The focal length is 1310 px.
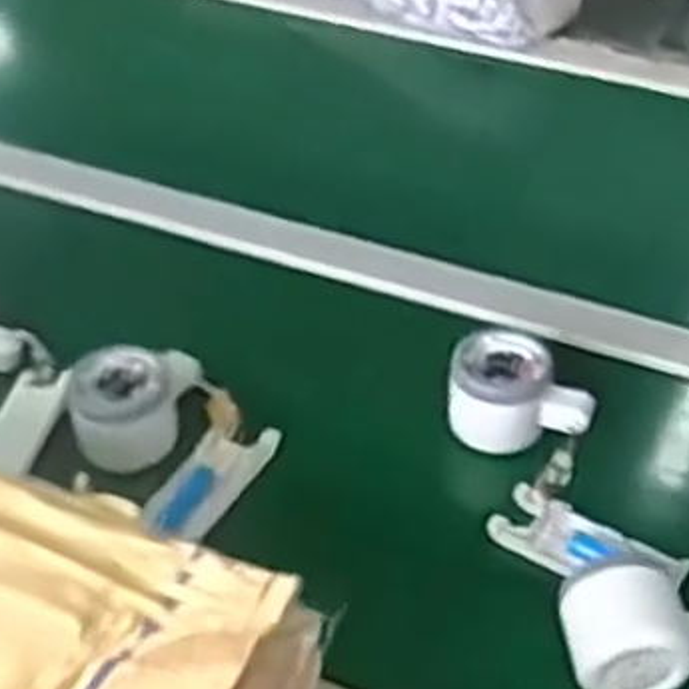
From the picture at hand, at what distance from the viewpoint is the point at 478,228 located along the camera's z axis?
6.274 ft

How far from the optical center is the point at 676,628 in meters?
0.630

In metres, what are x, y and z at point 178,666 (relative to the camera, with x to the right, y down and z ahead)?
(-0.069, 0.133, 0.538)

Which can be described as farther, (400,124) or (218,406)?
(400,124)

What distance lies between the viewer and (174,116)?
82.64 inches

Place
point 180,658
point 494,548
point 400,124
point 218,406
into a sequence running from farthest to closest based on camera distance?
point 400,124 > point 218,406 > point 494,548 > point 180,658

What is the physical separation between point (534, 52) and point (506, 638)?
0.682 meters

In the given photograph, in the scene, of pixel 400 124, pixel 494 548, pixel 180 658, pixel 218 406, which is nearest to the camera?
pixel 180 658

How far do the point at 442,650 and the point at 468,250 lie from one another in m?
1.316

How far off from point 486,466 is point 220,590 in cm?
27.3

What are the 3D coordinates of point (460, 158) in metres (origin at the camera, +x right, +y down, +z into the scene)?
(0.167, -0.267, 1.888)

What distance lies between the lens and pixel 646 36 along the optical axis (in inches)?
50.35

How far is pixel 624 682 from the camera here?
2.066 ft

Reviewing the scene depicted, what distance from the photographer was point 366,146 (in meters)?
2.047

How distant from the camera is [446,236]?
2007mm

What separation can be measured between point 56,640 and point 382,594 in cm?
20.3

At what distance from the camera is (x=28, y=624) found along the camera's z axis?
0.538 m

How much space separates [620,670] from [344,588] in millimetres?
149

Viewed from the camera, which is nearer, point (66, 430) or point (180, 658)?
point (180, 658)

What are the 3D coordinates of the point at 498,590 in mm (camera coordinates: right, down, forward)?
(83, 132, 696)

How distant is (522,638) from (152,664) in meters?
0.220

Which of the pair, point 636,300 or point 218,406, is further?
point 636,300

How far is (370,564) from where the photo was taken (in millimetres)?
702
